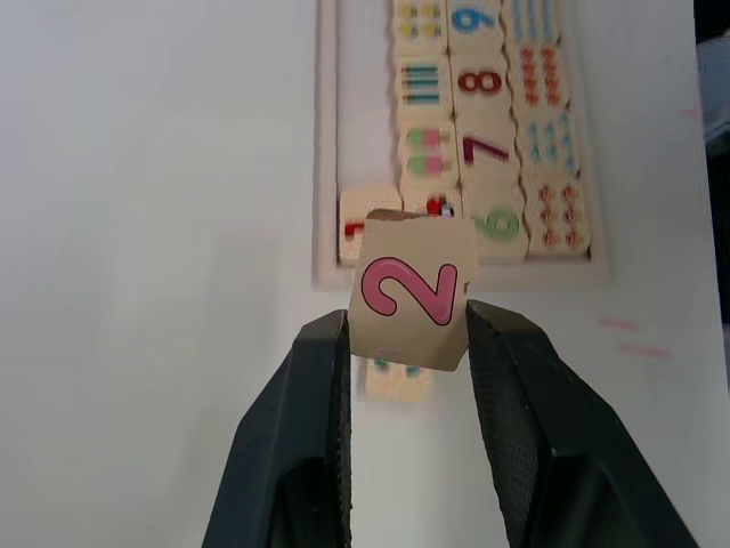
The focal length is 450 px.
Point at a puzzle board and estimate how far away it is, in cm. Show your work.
Position in the image: (452, 114)
Opposite edges: (316, 144), (589, 144)
Apparent span = 589 - 316 = 273 px
True span ~ 13.1 cm
Distance from the camera = focal length * true span / apparent span = 450 * 13.1 / 273 = 21.6 cm
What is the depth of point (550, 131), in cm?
21.3
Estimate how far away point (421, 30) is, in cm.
22.6
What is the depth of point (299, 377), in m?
0.072
